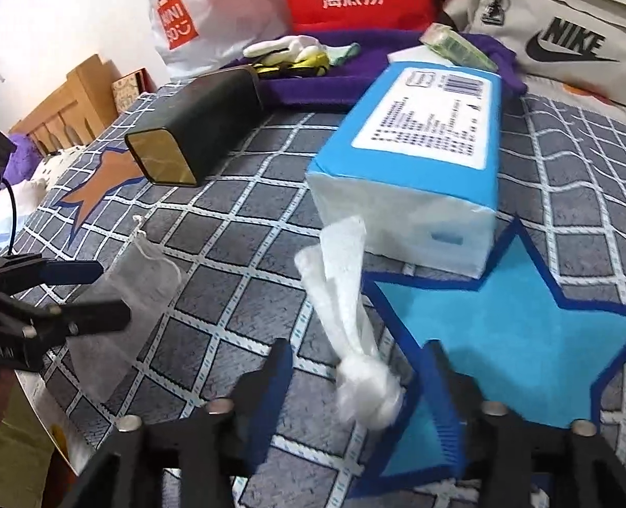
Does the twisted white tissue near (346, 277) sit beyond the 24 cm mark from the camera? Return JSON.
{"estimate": false}
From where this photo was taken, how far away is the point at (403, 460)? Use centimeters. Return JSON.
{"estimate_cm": 10.7}
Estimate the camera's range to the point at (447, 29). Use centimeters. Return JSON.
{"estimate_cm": 22.7}
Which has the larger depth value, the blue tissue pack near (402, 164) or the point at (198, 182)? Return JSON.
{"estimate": "point at (198, 182)"}
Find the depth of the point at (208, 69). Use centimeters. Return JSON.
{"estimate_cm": 47.3}
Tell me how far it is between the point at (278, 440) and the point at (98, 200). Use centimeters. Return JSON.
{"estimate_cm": 32.1}
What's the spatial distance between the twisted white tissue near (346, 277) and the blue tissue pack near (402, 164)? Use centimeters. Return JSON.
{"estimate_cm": 5.5}
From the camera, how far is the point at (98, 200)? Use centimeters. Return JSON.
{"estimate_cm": 29.6}
